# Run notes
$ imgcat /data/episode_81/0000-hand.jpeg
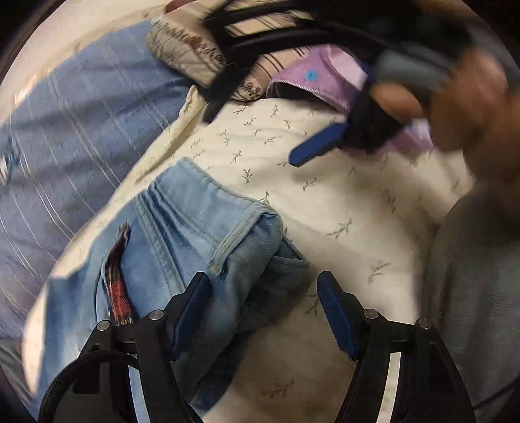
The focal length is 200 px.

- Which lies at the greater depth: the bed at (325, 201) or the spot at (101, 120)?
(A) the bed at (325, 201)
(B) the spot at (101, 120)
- B
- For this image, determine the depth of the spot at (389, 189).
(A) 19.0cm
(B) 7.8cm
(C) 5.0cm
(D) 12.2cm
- D
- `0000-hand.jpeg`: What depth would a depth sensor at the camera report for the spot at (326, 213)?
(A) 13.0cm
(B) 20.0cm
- A
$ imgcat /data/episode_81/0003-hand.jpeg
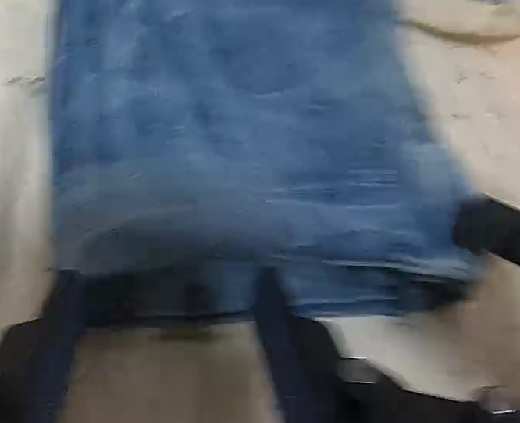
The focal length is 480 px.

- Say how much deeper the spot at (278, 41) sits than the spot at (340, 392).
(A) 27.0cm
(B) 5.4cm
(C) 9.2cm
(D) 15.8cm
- D
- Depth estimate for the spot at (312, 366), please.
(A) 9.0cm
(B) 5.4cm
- A
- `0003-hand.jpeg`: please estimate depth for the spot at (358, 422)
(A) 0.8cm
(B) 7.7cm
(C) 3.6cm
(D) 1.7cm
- B
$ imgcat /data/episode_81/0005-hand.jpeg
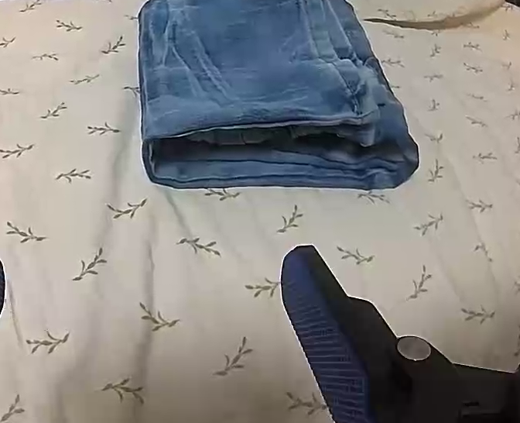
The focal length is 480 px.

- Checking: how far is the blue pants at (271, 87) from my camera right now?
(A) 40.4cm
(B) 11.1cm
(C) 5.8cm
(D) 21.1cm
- A
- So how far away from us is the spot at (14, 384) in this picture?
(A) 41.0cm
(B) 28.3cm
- B
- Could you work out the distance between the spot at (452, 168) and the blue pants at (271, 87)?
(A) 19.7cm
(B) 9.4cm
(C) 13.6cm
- A
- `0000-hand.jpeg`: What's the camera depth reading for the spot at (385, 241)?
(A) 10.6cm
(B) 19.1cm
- A
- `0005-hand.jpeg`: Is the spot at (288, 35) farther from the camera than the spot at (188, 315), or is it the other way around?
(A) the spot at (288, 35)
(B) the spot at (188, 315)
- A
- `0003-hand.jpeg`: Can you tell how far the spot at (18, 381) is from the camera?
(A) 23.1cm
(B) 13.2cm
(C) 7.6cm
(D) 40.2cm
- C
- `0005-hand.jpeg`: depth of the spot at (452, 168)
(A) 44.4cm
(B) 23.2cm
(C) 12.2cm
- A
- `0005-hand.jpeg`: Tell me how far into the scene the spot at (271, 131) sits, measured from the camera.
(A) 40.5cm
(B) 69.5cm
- A
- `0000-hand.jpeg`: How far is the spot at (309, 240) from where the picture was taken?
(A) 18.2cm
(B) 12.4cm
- B
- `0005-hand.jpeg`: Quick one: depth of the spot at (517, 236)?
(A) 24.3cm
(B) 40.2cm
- B
